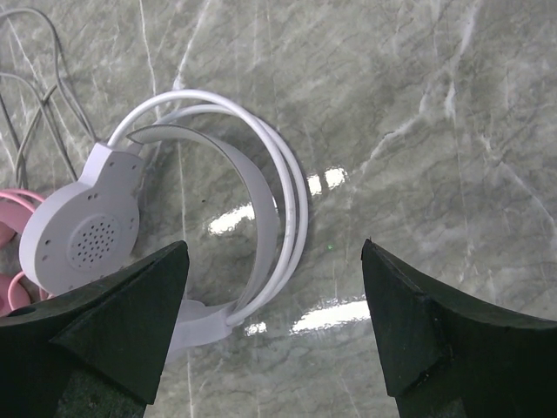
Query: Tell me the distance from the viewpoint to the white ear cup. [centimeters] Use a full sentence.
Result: The estimated depth of the white ear cup from the camera is 26.7 centimetres.
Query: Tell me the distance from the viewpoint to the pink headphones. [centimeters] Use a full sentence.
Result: The estimated depth of the pink headphones from the camera is 34.7 centimetres.
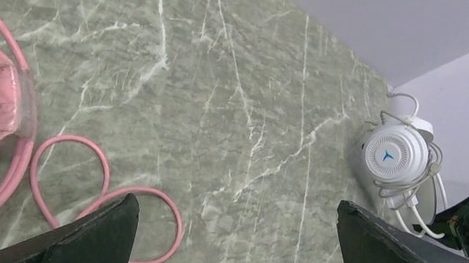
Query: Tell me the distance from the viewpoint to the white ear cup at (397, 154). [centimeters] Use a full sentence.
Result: The estimated depth of the white ear cup at (397, 154) from the camera is 51.3 centimetres.
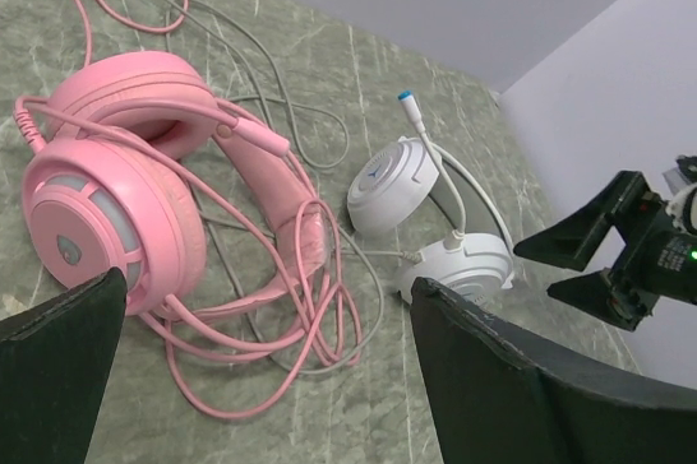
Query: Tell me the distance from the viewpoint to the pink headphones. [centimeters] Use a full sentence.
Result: The estimated depth of the pink headphones from the camera is 23.2 centimetres.
